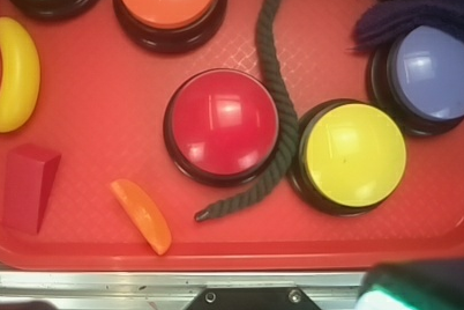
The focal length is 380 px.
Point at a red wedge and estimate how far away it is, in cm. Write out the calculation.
Location: (29, 187)
Opposite edges: (13, 228), (36, 147)
Size in pixels = sqrt((36 - 13)^2 + (228 - 147)^2) = 84 px
Actual size ≈ 6.4 cm
Depth = focal length * actual size / size in pixels = 380 * 6.4 / 84 = 29.0 cm
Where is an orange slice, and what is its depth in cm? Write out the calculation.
Location: (143, 214)
Opposite edges: (118, 179), (169, 247)
Size in pixels = sqrt((169 - 118)^2 + (247 - 179)^2) = 85 px
Actual size ≈ 6.0 cm
Depth = focal length * actual size / size in pixels = 380 * 6.0 / 85 = 26.8 cm
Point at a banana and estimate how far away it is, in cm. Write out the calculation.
Location: (15, 74)
Opposite edges: (2, 75), (40, 76)
Size in pixels = sqrt((40 - 2)^2 + (76 - 75)^2) = 38 px
Actual size ≈ 2.7 cm
Depth = focal length * actual size / size in pixels = 380 * 2.7 / 38 = 27.0 cm
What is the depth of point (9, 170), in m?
0.27
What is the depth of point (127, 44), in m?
0.29
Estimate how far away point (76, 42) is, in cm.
29.2
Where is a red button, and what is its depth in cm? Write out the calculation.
Location: (222, 123)
Opposite edges: (187, 174), (254, 78)
Size in pixels = sqrt((254 - 187)^2 + (174 - 78)^2) = 117 px
Actual size ≈ 8.2 cm
Depth = focal length * actual size / size in pixels = 380 * 8.2 / 117 = 26.6 cm
